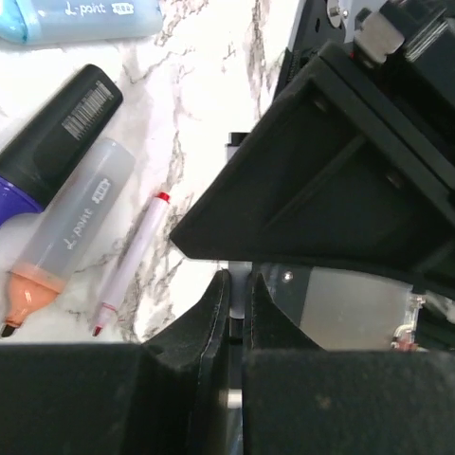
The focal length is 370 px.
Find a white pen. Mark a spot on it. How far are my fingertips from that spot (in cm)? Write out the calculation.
Where the fingertips would meet: pixel (241, 278), depth: about 14.9 cm
White pen: pixel (115, 289), depth: about 20.1 cm
Ahead = object depth - fingertip depth = 20.1 - 14.9 = 5.2 cm
Right of the fingertips: about -7.1 cm
Down from the fingertips: about 1.3 cm
Straight-line distance = sqrt(ahead^2 + right^2 + down^2) = sqrt(5.2^2 + (-7.1)^2 + 1.3^2) = 8.9 cm
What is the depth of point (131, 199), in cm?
21.2
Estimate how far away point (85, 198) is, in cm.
17.6
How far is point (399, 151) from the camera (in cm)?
9.4
